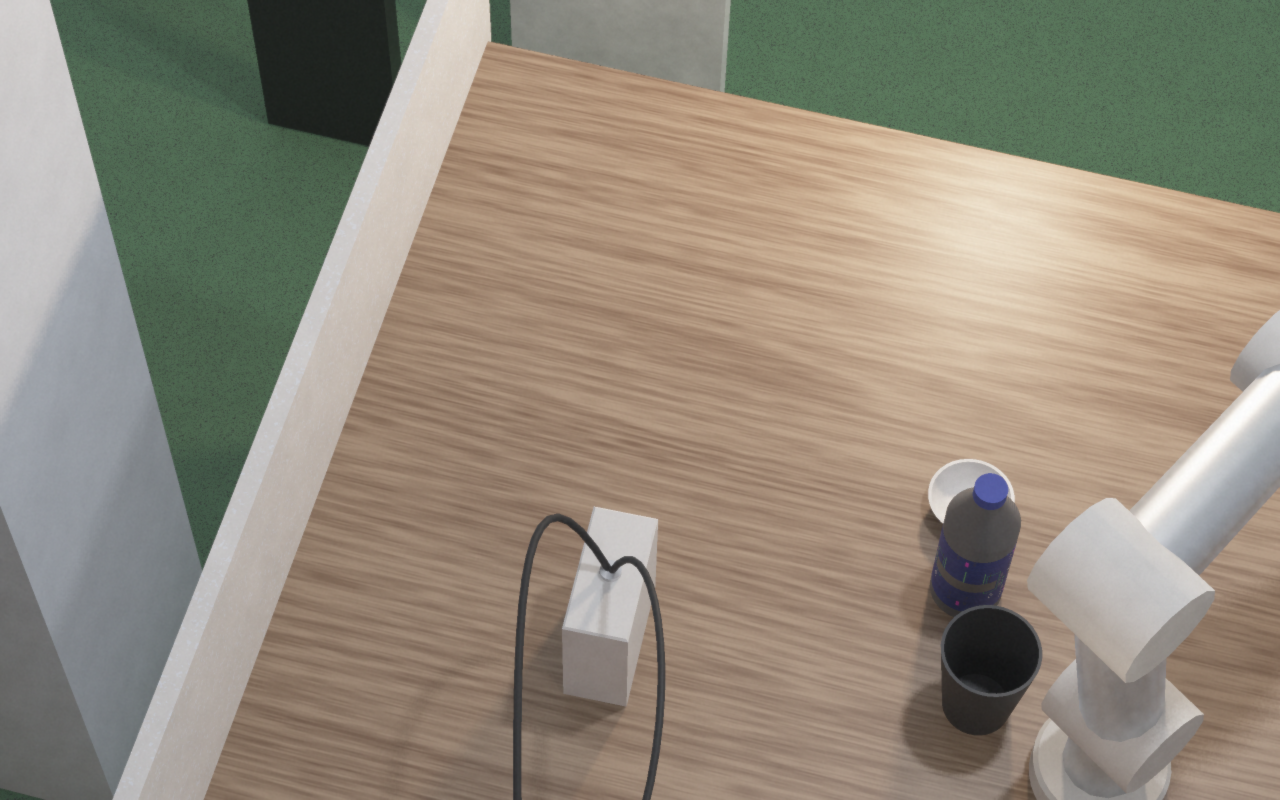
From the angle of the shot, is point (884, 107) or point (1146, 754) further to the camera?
point (884, 107)

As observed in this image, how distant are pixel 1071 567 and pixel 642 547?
521mm

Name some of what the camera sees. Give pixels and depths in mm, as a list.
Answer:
- bottle (975, 546): 2379 mm

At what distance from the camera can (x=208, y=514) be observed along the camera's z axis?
136.56 inches

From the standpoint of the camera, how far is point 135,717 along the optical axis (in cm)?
320.1

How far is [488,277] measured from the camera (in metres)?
2.685

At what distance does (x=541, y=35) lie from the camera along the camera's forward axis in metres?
3.723

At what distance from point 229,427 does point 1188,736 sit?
162.0 centimetres

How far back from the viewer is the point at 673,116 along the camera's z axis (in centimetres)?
279.3

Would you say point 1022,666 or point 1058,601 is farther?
point 1022,666

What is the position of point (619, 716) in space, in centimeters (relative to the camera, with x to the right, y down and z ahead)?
(-1.9, 28.7, 243.7)

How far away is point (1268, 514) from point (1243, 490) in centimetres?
54.3

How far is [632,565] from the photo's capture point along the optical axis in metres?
2.365

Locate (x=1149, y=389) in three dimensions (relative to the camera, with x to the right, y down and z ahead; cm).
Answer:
(49.9, -1.0, 262.7)

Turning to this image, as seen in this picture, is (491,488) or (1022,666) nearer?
(1022,666)

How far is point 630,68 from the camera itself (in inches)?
146.98

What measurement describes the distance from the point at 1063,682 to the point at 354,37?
165.7 cm

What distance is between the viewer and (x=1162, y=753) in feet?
7.439
